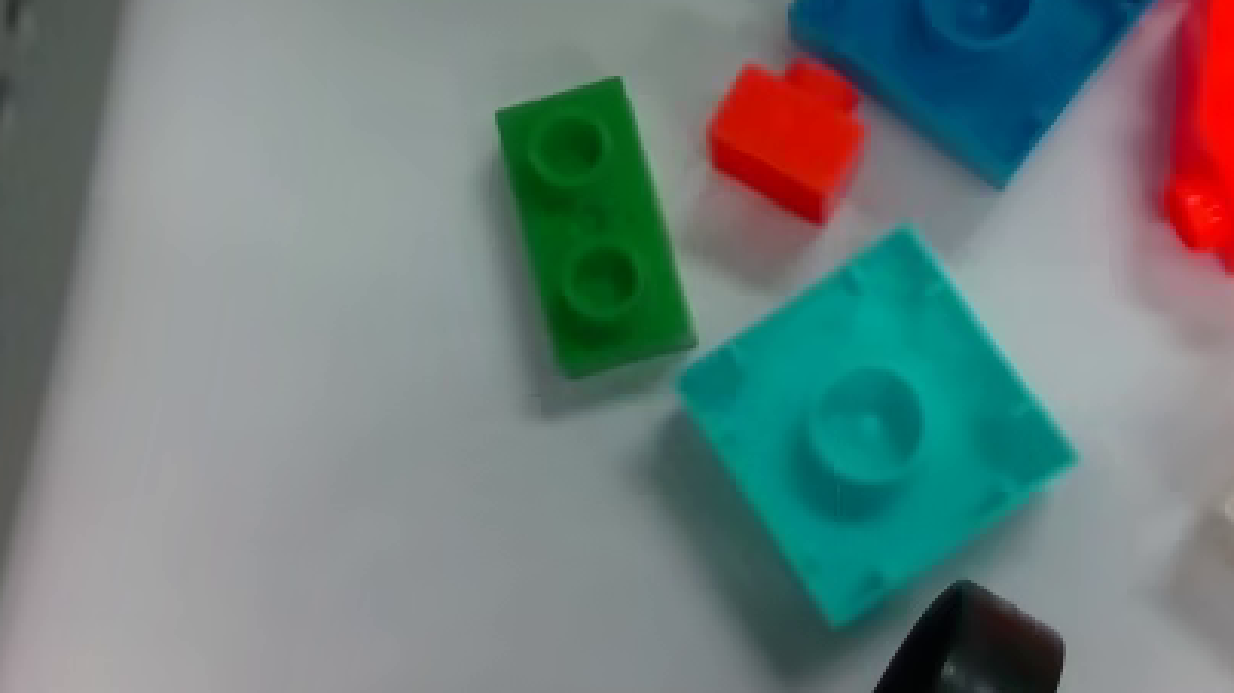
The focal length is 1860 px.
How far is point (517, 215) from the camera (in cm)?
21.8
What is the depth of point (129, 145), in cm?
22.4
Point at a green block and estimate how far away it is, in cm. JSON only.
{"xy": [572, 157], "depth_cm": 21.2}
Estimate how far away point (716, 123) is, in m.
0.20
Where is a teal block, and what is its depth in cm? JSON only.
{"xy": [865, 416], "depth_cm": 20.1}
